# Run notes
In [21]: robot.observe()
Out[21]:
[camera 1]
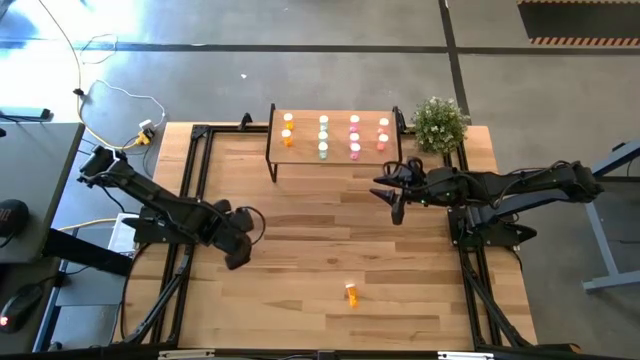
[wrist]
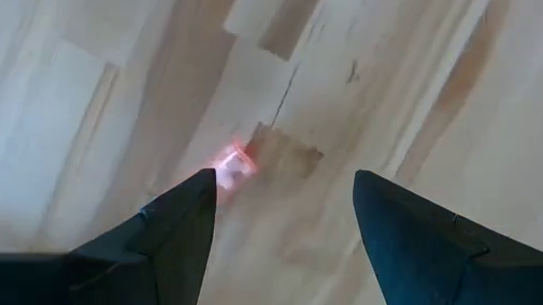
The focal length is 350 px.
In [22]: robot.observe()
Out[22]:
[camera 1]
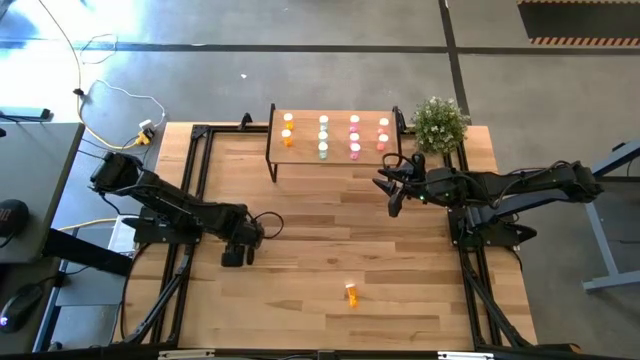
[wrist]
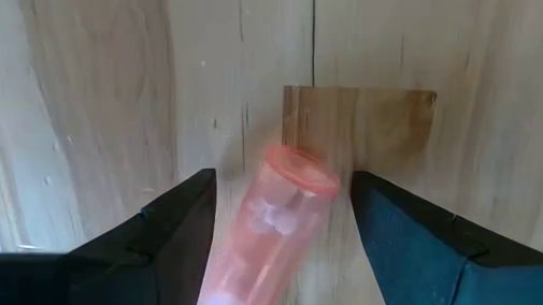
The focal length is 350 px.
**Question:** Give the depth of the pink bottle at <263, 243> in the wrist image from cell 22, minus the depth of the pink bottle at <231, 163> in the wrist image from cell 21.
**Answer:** -11.4 cm

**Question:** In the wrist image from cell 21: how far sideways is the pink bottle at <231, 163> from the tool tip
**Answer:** left 2.9 cm

